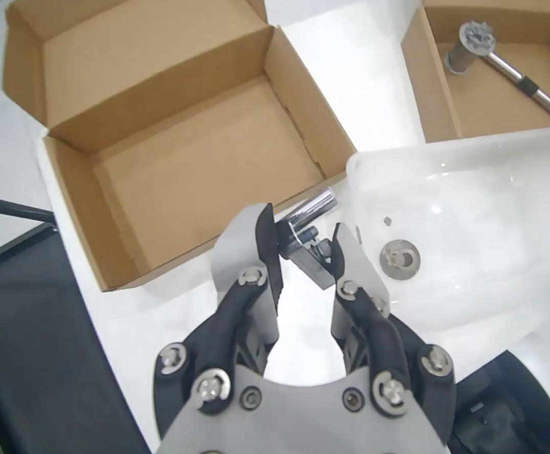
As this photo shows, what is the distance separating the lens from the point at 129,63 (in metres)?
0.314

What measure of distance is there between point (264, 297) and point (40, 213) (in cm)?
58.2

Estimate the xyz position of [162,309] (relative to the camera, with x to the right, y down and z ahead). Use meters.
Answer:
(-0.148, 0.109, 0.328)

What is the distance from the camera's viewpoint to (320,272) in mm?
140

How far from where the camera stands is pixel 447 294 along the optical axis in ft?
1.067

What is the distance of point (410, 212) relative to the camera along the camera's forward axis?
1.122ft

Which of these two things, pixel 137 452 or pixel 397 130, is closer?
pixel 397 130

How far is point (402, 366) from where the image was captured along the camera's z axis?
6.5 cm

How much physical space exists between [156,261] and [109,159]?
161mm

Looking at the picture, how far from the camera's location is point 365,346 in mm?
76

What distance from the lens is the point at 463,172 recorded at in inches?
13.75

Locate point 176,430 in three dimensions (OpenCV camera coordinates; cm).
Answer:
(-2.3, 4.7, 5.6)

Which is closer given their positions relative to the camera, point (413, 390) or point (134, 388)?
point (413, 390)

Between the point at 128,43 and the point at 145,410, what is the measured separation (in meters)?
0.489

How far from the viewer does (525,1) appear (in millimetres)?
306

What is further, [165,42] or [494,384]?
[494,384]

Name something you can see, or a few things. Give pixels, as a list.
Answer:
- clear tray (500, 196)

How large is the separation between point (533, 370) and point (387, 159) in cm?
64.9
